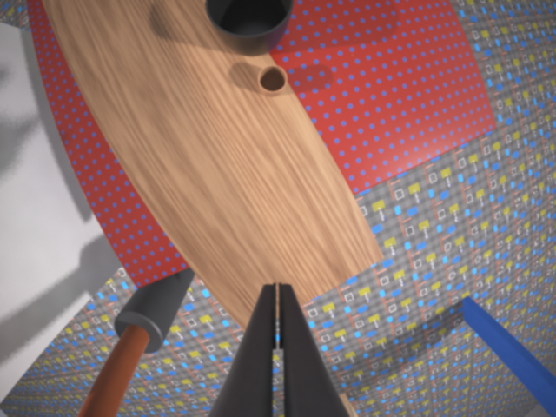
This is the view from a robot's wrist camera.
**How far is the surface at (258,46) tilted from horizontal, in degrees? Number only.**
88

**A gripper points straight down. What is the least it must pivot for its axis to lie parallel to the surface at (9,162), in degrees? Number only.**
0

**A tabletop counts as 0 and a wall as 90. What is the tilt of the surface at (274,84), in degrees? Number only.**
0

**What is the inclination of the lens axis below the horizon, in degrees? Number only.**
75

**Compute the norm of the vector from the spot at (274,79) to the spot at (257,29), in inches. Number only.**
2.8

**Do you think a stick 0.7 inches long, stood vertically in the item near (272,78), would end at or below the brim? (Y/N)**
Y

